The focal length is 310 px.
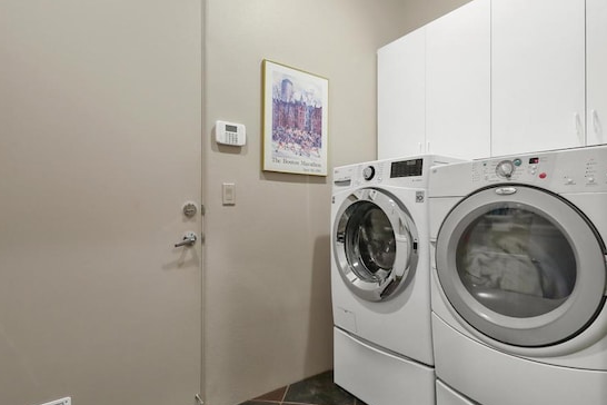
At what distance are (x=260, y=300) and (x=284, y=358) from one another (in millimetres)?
389

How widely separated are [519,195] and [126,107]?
159 cm

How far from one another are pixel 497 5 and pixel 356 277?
5.03 ft

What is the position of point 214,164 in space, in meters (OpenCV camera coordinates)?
(-0.45, -0.19, 1.58)

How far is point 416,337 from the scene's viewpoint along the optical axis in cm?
133

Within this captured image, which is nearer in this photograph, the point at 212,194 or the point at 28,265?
the point at 28,265

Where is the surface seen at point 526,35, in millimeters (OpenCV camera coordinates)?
(1041, -781, 1431)

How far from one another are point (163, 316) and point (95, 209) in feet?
1.87

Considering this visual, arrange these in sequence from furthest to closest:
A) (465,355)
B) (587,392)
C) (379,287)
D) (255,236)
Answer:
(255,236) → (379,287) → (465,355) → (587,392)

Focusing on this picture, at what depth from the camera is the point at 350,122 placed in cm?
209

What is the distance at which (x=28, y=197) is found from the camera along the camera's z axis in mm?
1213

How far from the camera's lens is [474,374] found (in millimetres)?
1125

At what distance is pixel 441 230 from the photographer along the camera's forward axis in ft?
4.02

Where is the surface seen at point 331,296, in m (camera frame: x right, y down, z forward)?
(0.17, 0.57, 1.88)

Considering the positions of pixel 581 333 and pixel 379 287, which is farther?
pixel 379 287

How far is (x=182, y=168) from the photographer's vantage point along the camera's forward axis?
1521mm

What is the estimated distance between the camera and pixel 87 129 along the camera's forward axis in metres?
1.31

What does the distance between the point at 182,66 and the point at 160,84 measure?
14cm

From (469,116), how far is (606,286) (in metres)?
1.07

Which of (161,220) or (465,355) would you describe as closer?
(465,355)

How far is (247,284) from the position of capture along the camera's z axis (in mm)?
1685

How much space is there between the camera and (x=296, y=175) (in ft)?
6.10

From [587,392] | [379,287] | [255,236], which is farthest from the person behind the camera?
[255,236]
